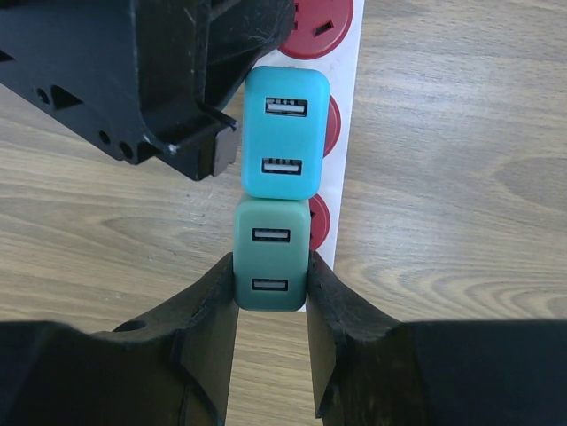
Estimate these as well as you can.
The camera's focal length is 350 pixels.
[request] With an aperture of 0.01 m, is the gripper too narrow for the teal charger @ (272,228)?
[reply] yes
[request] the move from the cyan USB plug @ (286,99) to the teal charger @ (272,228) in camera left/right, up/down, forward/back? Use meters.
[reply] left: 0.005, down: 0.043 and forward: 0.007
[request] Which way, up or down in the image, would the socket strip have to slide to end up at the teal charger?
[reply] down
